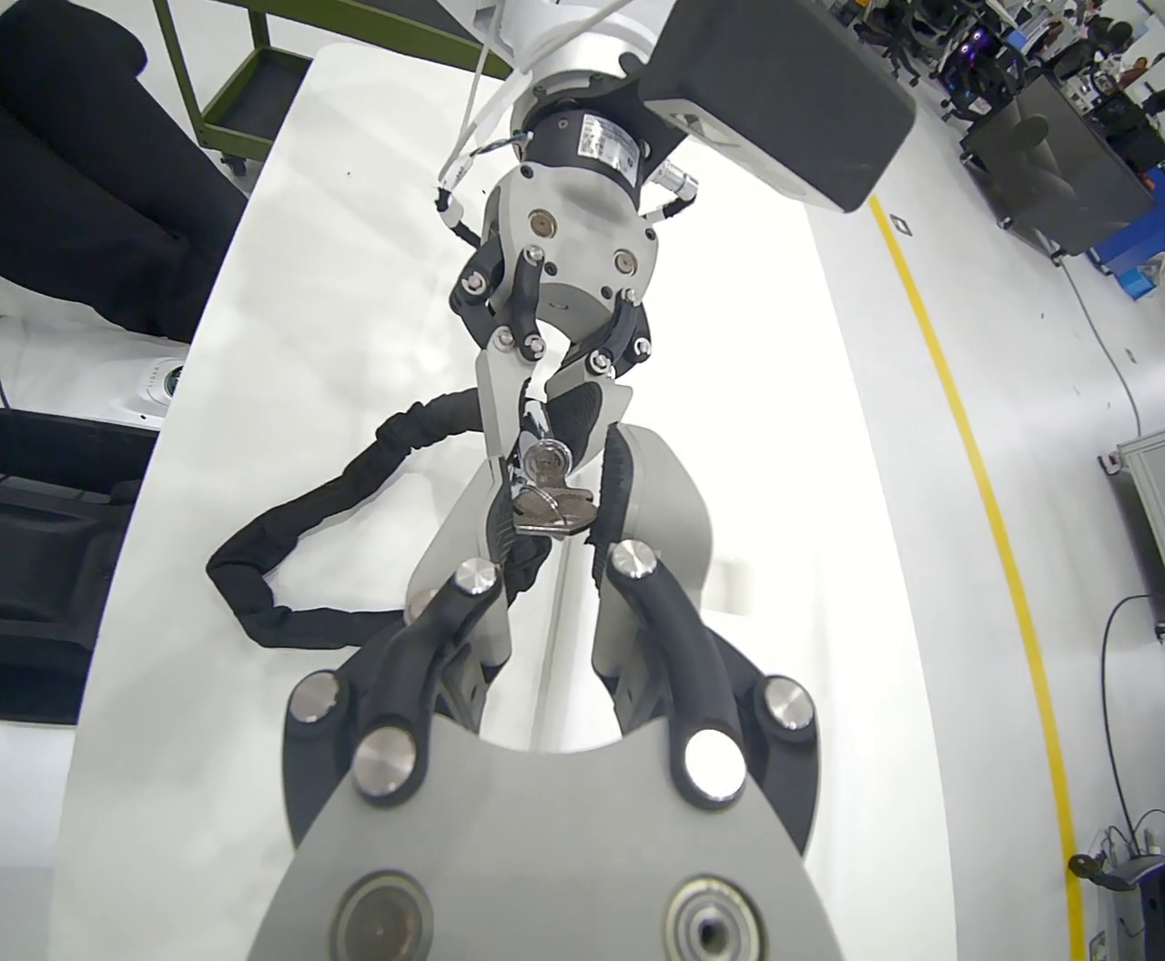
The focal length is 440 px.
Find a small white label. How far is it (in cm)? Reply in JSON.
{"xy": [601, 141], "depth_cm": 17.9}
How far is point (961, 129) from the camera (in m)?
3.30
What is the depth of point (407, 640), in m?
0.08
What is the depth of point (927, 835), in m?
0.32
